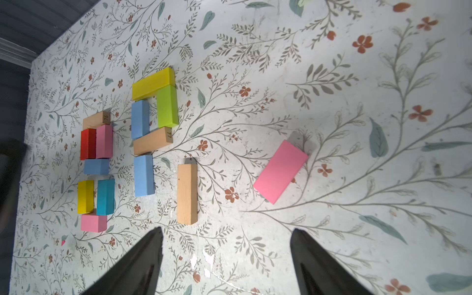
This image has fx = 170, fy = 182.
The pink block at 289,159 lies roughly 4 inches from the fingertips.
Measured against the claw, the plain tan block at 187,169 lies left.
Taken left-right from the claw, the blue block at 143,161 is located 6 inches left.
The approach-axis offset between the TCP and the plain tan block at 187,169 is 5 inches.
The along-axis distance from the fingertips to the blue block at 143,161 works out to 7 inches.
